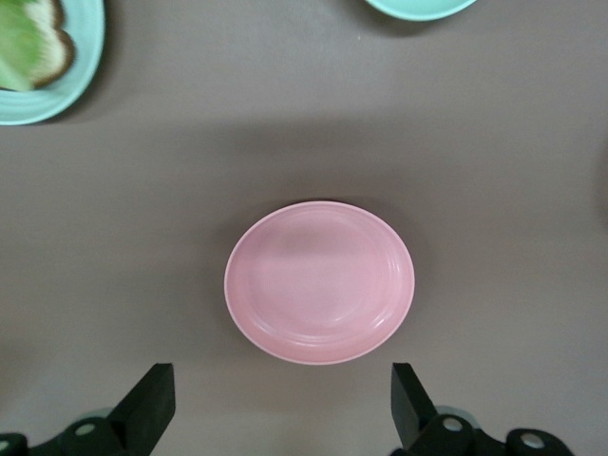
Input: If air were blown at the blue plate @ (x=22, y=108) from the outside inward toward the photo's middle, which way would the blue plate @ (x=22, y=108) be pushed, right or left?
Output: Right
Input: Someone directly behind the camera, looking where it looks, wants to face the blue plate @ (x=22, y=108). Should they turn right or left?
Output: Left
